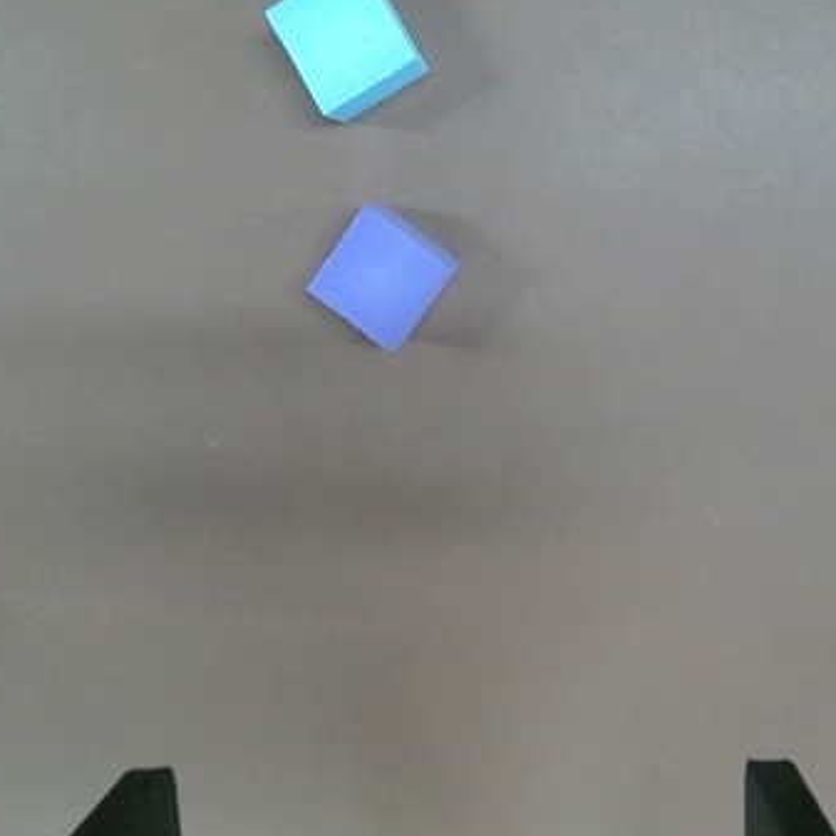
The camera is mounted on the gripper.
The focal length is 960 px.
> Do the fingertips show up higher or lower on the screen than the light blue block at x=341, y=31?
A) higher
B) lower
B)
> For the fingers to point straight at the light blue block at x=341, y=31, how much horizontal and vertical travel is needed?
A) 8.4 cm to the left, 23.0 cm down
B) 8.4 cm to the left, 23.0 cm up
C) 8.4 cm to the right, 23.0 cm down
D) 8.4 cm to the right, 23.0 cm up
B)
